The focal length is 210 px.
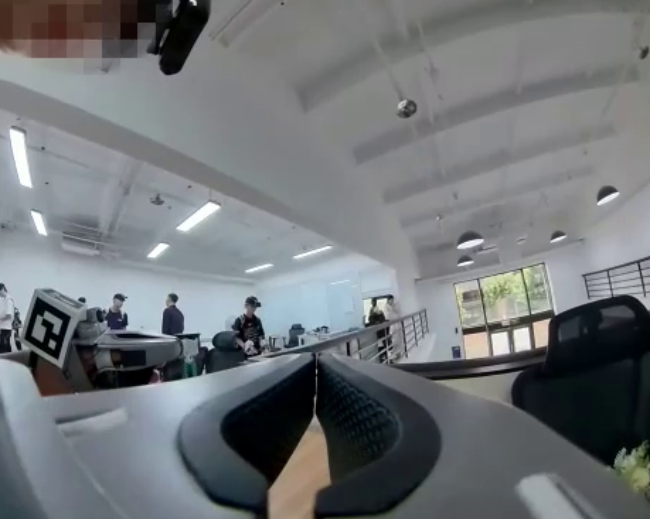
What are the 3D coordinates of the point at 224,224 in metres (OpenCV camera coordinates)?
(-2.345, -0.820, 4.650)

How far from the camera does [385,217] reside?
4.716m

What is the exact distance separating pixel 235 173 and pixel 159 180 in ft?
9.131

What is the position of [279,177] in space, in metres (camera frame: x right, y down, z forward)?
(-0.392, -0.713, 1.752)

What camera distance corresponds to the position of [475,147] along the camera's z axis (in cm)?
317.2

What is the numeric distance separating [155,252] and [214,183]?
4121mm

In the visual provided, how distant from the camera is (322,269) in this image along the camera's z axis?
6334 mm

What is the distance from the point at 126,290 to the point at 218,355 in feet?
15.387

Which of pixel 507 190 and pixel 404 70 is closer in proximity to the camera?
pixel 404 70

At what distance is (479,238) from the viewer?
334.1 centimetres

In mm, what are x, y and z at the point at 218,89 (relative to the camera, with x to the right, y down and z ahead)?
(-816, -1309, 1266)

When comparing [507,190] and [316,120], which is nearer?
[316,120]

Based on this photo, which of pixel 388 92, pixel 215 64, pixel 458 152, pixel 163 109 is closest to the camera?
pixel 163 109

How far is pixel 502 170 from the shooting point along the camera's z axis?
11.668ft

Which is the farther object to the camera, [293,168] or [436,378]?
[293,168]

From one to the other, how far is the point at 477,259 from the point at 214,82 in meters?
7.331

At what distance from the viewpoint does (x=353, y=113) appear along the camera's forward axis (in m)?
2.544

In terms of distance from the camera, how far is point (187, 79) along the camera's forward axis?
103.0 cm

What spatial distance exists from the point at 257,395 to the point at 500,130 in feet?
15.231

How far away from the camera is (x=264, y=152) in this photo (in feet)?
5.337

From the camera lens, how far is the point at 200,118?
44.20 inches

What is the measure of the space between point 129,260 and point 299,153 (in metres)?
5.408

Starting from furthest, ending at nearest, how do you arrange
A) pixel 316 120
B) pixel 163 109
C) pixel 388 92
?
pixel 316 120
pixel 388 92
pixel 163 109
